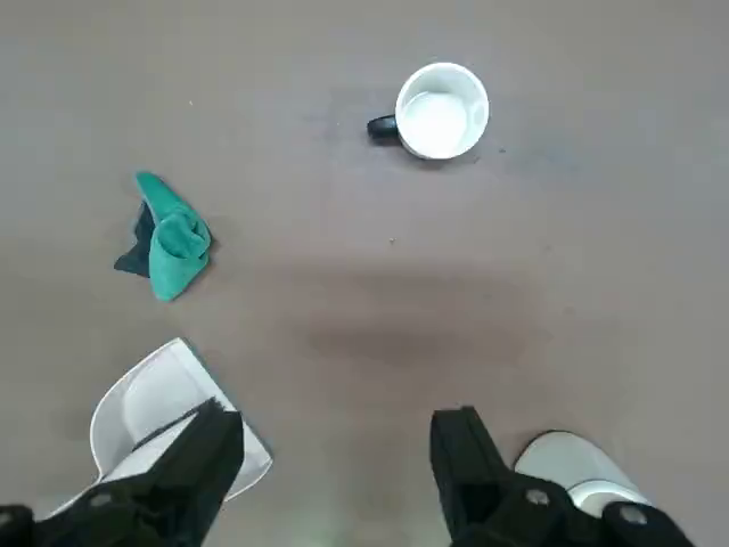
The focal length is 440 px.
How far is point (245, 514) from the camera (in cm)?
65.2
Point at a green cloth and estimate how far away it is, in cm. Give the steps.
Location: (180, 236)
Edges: (152, 236), (207, 229)
Size in pixels = √((207 − 152)² + (236 − 229)²) = 55 px
Real size ≈ 6.5 cm
Distance from the camera = focal length × real size ÷ size in pixels = 440 × 6.5 ÷ 55 = 52.0 cm
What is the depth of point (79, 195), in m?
0.556
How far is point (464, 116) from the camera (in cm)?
50.6
